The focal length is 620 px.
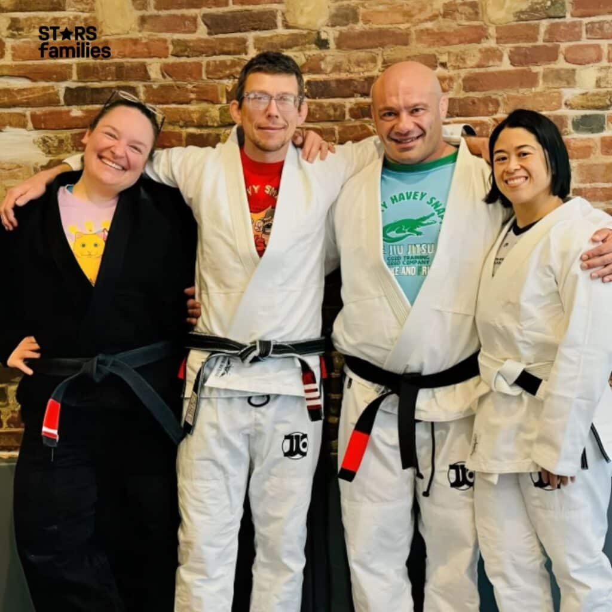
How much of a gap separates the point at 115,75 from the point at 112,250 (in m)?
0.70

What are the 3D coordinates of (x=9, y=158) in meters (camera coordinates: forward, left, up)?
(2.14, 1.03, 0.51)

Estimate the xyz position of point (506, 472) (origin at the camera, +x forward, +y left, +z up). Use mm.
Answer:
(1653, -538, -447)

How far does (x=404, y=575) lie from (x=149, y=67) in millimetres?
1850

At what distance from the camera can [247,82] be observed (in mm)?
1787

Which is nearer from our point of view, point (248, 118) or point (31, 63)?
point (248, 118)

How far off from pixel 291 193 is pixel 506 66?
865 millimetres

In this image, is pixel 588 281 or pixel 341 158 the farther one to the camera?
pixel 341 158

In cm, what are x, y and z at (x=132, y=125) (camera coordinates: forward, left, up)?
(182, 51, 53)

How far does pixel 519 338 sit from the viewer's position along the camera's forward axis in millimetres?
1641

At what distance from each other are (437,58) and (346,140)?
40cm

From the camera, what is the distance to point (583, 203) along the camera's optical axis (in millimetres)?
1687

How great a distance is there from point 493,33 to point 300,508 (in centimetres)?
164

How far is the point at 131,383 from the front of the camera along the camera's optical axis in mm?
1808

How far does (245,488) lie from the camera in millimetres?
1898

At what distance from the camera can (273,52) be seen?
185cm

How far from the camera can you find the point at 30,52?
2104mm

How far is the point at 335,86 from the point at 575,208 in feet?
2.93

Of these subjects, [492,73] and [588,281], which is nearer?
[588,281]

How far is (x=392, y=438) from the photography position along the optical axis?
182 cm

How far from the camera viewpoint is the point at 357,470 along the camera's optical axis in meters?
1.83
